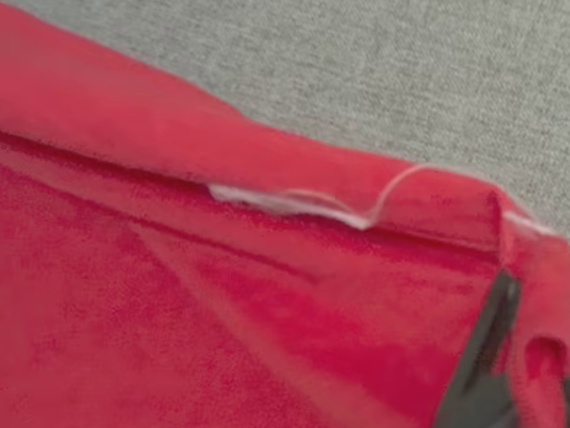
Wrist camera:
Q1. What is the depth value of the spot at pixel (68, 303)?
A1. Roughly 0.184 m.

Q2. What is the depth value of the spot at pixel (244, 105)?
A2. Roughly 0.188 m.

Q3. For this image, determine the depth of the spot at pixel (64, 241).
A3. Roughly 0.190 m.

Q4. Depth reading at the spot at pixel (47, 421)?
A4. Roughly 0.177 m.

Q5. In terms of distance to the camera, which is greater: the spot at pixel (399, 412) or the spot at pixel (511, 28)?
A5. The spot at pixel (511, 28).

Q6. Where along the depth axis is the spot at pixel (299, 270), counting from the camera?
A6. Roughly 0.164 m.

